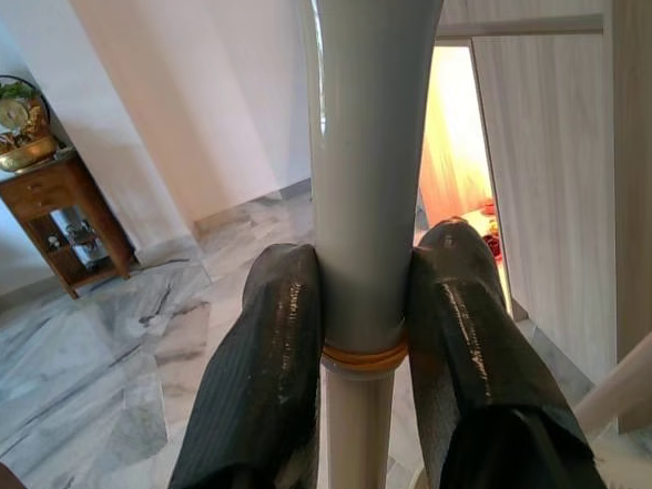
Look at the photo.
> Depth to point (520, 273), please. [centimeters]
104.5 centimeters
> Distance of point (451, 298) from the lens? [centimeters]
7.5 centimeters
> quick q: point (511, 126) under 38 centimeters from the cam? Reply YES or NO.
NO
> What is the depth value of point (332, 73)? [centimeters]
7.1 centimeters
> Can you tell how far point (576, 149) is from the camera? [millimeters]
678 millimeters
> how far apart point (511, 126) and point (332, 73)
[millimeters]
879 millimeters
